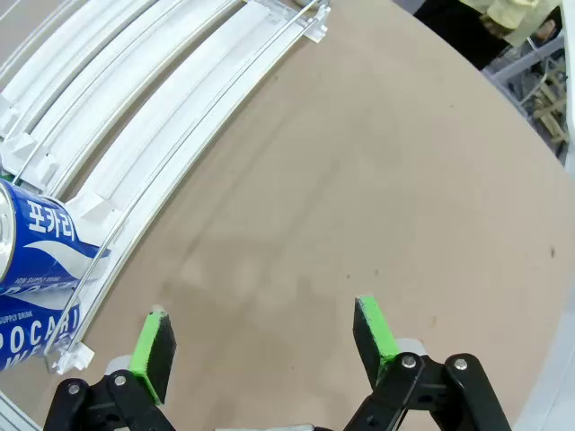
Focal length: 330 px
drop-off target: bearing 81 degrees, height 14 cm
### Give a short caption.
Gripper beside a white can rack

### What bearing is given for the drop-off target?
The bearing given is 81 degrees.

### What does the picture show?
A robot gripper with green-edged fingers is over a tan surface, with a white rack and blue drink cans on the left.

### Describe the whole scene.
A white rack with curved-looking rails sits on the left of a plain tan surface, with blue drink cans at its lower end. Two black gripper fingers with green parts reach in from the bottom edge. Part of a person and some clutter can be seen in the top right corner.

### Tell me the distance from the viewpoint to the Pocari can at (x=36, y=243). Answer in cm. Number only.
11.5

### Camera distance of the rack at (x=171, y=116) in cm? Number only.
24.3

